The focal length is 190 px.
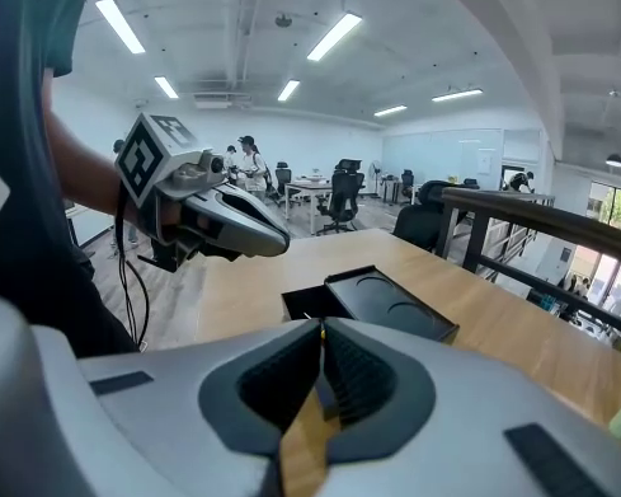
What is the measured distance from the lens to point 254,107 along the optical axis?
14.419 feet

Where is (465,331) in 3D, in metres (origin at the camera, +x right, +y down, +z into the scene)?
(0.335, 0.193, 0.339)

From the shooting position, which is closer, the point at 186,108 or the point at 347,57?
the point at 347,57

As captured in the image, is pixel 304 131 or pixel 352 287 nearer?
pixel 352 287

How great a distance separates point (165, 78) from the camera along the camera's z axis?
2.223m

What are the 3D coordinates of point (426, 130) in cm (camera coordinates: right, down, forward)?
(326.6, -327.8, 424.9)

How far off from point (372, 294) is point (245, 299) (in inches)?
12.07

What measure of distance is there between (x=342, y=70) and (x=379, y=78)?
1000mm

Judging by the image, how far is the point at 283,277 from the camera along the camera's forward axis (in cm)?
57.4

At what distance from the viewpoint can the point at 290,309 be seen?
41.7 centimetres

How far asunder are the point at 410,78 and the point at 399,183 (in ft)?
9.804

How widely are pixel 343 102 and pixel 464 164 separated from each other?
401.0 centimetres

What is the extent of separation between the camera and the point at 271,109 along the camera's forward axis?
14.896 ft

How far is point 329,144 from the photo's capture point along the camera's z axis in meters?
5.352

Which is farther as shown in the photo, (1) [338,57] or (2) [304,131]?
(2) [304,131]

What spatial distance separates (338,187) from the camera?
8.092ft

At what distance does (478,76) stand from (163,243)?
18.307ft

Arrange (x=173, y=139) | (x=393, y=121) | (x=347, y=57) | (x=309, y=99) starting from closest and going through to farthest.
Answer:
(x=173, y=139)
(x=347, y=57)
(x=309, y=99)
(x=393, y=121)

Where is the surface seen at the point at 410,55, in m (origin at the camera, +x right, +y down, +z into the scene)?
(1.983, -3.809, 2.402)

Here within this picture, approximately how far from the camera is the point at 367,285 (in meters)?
0.414

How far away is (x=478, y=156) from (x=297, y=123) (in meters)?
4.896

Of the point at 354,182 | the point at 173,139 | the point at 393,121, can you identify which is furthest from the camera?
the point at 393,121

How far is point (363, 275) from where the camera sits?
0.451 m
